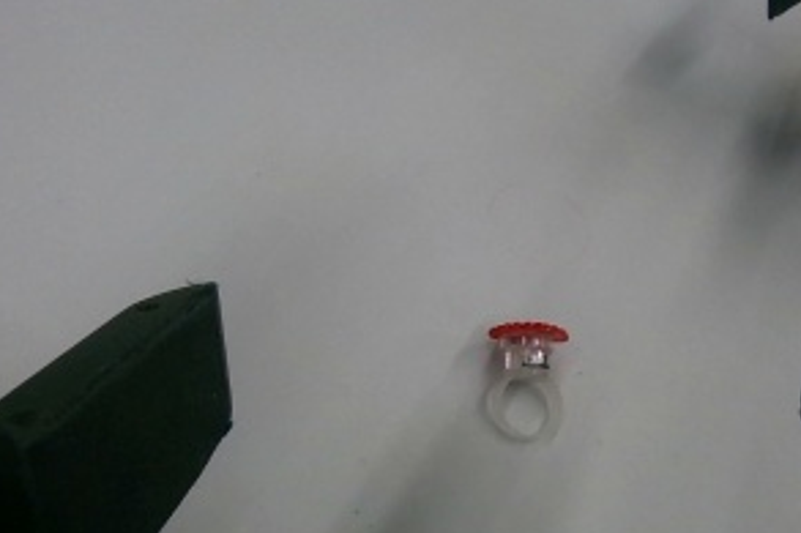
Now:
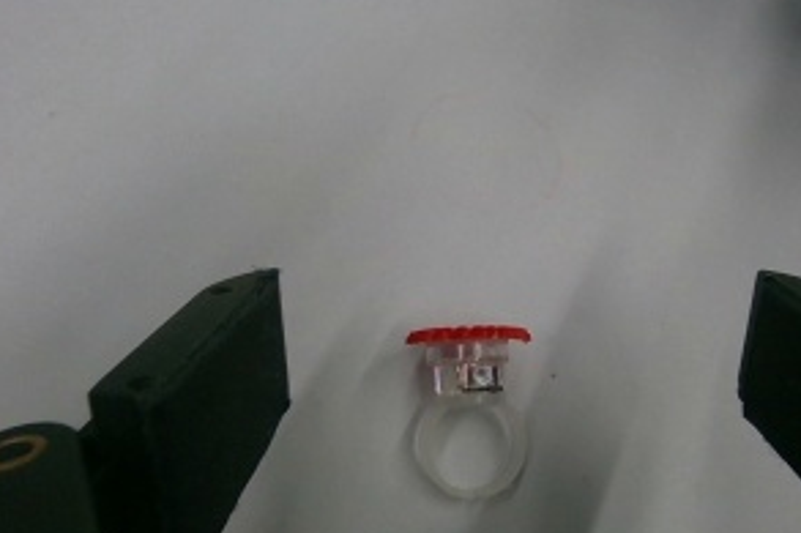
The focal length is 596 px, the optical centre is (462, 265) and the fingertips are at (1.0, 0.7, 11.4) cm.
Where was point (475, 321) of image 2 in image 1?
[536, 319]
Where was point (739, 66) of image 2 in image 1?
[721, 177]
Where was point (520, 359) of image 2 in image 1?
[561, 353]
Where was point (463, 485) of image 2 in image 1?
[521, 431]
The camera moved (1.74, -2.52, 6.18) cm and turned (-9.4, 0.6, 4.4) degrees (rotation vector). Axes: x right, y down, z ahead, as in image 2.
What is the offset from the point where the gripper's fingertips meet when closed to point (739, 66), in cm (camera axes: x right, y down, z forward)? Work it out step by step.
Same point in image 1: (721, 177)
Lens distortion: small
Without the rotation = (721, 177) rotated by (9.4, -0.6, -4.4) degrees = (713, 54)
Disparity in x = 713 - 739 = -26 px
Pixels from centre = 713 - 462 = 251 px
Depth = (focal length * move right - pixels from centre * move ahead) / disparity = (596 * 1.74 - 251 * 6.18) / (-26) = (1037.04 - 1551.18) / (-26) = -514.14 / (-26) = 19.8 cm
Right of the camera = (x - centre x) * depth / focal length = (739 - 462) * 19.8 / 596 = 9.2 cm
Down from the camera = (y - centre y) * depth / focal length = (66 - 265) * 19.8 / 596 = -6.6 cm
Offset = (right, down, depth) - fingertips = (9.2, -6.6, 19.8) - (1.0, 0.7, 11.4) = (8.2, -7.3, 8.4) cm
If I closed now, would that point be between the fingertips? no
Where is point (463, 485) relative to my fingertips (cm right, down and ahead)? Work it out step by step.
Same point in image 1: (521, 431)
Lens distortion: small
Without the rotation = (521, 431) rotated by (9.4, -0.6, -4.4) degrees = (521, 325)
Disparity in y = 325 - 485 = -160 px
Pixels from centre = 325 - 265 = 60 px
Depth = (focal length * move down - pixels from centre * move ahead) / disparity = (596 * (-2.52) - 60 * 6.18) / (-160) = (-1501.92 - 370.8) / (-160) = -1872.72 / (-160) = 11.7 cm
Right of the camera = (x - centre x) * depth / focal length = (463 - 462) * 11.7 / 596 = 0.0 cm
Down from the camera = (y - centre y) * depth / focal length = (485 - 265) * 11.7 / 596 = 4.3 cm
Offset = (right, down, depth) - fingertips = (0.0, 4.3, 11.7) - (1.0, 0.7, 11.4) = (-1.0, 3.6, 0.3) cm
If I closed now, would that point be between the fingertips? no
